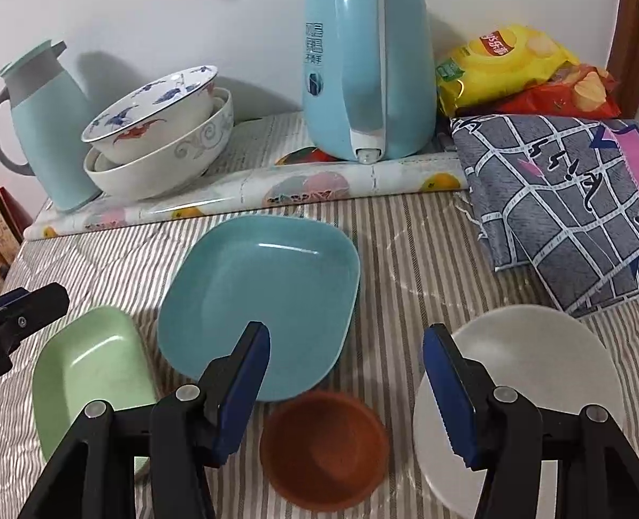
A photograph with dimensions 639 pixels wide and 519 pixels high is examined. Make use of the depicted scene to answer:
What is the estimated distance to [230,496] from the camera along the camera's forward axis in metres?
0.170

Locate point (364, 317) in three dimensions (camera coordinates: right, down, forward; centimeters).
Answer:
(3.2, 4.2, 23.4)

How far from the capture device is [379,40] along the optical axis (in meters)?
0.185

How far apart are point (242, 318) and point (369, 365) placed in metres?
0.101

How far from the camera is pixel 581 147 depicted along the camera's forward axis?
21.3 centimetres

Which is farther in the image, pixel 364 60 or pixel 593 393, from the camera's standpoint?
pixel 364 60

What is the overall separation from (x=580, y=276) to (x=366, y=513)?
0.200 metres

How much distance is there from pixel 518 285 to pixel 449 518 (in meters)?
0.181

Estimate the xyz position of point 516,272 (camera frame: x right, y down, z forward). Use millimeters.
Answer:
(158, 12, 232)

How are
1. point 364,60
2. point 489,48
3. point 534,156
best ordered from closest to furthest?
point 364,60
point 534,156
point 489,48

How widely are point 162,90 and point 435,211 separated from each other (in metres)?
0.387

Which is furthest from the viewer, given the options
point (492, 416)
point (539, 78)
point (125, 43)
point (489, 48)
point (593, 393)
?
point (125, 43)

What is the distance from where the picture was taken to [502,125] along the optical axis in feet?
0.769

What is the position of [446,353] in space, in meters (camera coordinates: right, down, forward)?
(0.037, 0.028, 0.090)

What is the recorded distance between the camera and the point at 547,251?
180 mm

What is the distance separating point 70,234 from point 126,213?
0.124 meters

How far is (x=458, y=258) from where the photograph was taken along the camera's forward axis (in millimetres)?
250

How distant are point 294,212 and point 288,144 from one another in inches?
4.64

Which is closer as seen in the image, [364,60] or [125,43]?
[364,60]

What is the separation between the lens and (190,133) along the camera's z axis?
0.917 ft

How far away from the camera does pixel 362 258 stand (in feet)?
0.869

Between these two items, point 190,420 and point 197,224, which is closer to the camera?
point 190,420

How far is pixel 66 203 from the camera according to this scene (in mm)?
370
